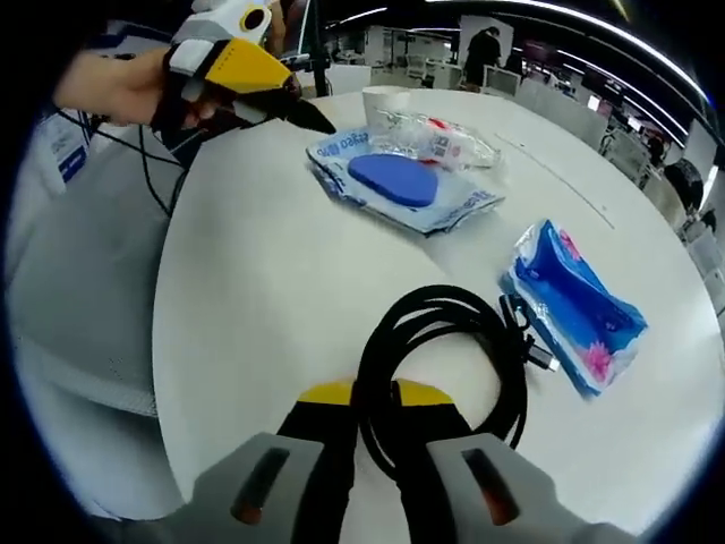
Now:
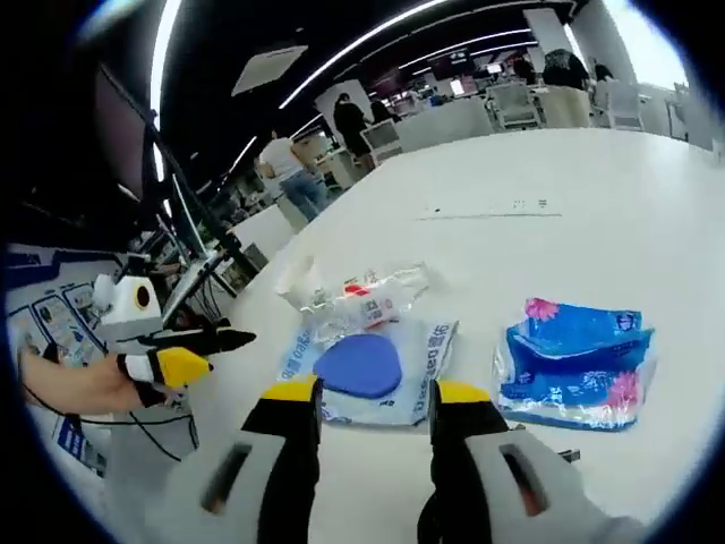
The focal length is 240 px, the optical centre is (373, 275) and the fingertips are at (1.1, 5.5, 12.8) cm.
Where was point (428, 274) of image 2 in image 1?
[497, 163]
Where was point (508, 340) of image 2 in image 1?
[541, 232]
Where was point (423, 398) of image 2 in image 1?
[449, 219]
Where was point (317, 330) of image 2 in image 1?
[375, 137]
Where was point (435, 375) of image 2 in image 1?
[469, 210]
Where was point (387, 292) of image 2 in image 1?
[463, 142]
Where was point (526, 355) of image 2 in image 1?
[546, 257]
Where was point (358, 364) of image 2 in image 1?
[396, 174]
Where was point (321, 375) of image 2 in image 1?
[353, 166]
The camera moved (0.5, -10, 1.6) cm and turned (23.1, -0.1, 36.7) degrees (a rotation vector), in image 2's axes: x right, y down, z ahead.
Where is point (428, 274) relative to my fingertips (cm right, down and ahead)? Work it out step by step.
In image 1: (497, 163)
Lens distortion: too large to triangulate
Depth ≈ 31.2 cm
Right of the camera ≈ 7.3 cm
Down from the camera ≈ -0.1 cm
From the fingertips = (right, down, depth) − fingertips = (7.3, -0.1, 31.2) − (1.1, 5.5, 12.8) = (6.2, -5.6, 18.4) cm
Between the fingers? no
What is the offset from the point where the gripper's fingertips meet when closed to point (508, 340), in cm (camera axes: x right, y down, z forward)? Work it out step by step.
In image 1: (541, 232)
Lens distortion: too large to triangulate
Depth ≈ 16.0 cm
Right of the camera ≈ 10.5 cm
Down from the camera ≈ 5.0 cm
From the fingertips = (right, down, depth) − fingertips = (10.5, 5.0, 16.0) − (1.1, 5.5, 12.8) = (9.4, -0.5, 3.2) cm
Between the fingers? no
